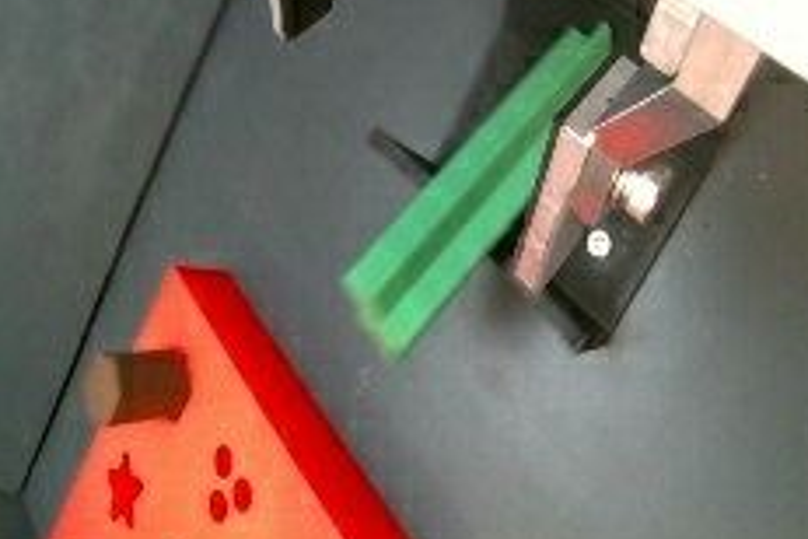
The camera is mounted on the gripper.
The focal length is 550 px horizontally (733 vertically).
Okay, and how long is the brown hexagonal peg (mm)? A rough figure will do. 57mm
